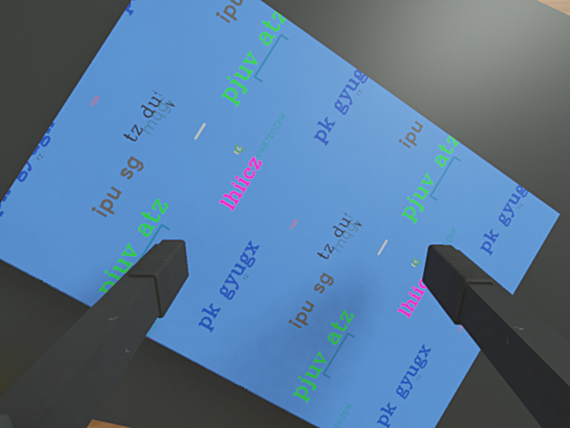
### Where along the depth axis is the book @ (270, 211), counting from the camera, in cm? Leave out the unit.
12.6

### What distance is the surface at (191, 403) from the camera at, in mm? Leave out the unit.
146

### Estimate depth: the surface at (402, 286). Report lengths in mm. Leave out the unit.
134

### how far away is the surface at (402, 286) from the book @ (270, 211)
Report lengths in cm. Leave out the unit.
6.7

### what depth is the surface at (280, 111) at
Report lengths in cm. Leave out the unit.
12.5

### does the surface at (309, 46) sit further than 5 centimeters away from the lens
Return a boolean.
True

